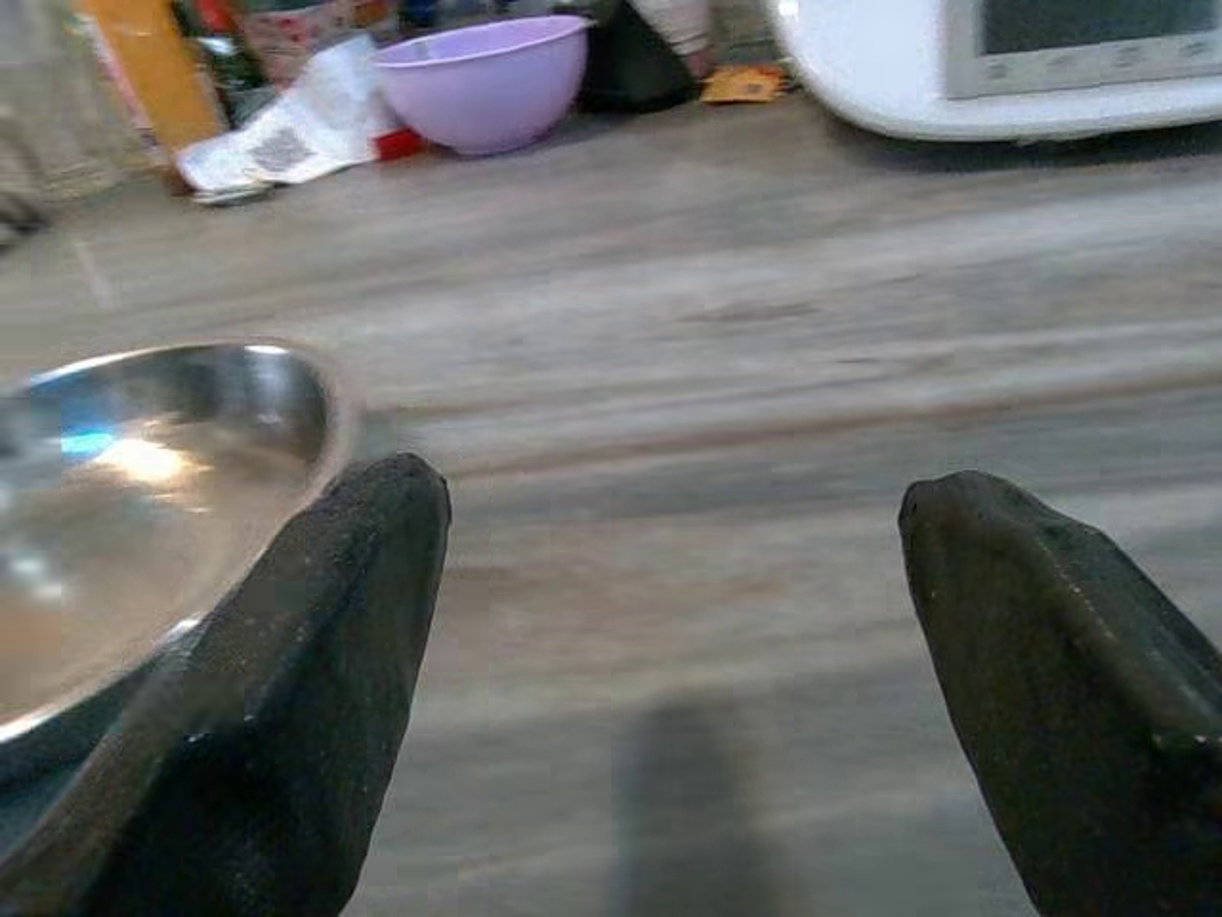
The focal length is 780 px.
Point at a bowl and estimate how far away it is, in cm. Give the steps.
Pixel: (489, 86)
Edge pixels: (392, 106), (584, 71)
Apparent size = √((584 − 392)² + (106 − 71)²) = 195 px
Physical size ≈ 12.0 cm
Distance from the camera = focal length × physical size / apparent size = 780 × 12.0 / 195 = 48.0 cm
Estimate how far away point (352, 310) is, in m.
0.309
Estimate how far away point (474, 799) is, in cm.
12.5
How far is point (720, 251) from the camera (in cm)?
30.0
